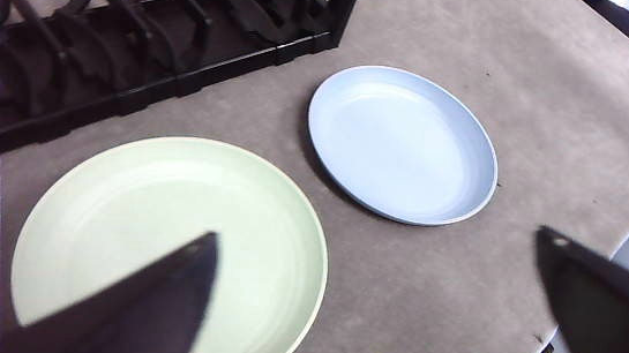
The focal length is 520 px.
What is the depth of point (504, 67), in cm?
70.8
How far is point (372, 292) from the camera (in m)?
0.419
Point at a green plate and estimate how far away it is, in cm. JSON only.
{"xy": [173, 197], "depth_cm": 40.6}
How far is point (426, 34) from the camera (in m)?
0.691
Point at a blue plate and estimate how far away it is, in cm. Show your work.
Location: (403, 143)
Endpoints: (310, 100), (493, 192)
Size in the image = √((493 − 310)² + (192 − 100)²) = 205 px
Actual size ≈ 20.0 cm
Depth = focal length × actual size / size in the image = 520 × 20.0 / 205 = 50.7 cm
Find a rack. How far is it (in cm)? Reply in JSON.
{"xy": [162, 30], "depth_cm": 48.6}
